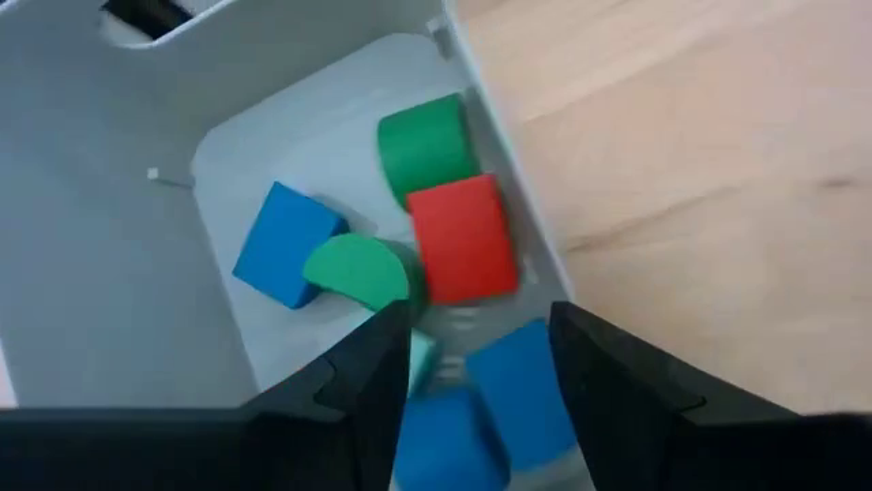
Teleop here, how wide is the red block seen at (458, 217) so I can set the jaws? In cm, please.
2.8 centimetres
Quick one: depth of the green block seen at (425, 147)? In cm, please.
14.6 centimetres
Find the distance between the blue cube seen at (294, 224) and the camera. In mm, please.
156 millimetres
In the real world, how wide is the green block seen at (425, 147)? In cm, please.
3.0 centimetres
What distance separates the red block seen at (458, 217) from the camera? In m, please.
0.140 metres
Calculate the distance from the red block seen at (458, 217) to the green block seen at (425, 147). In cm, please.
2.6 centimetres
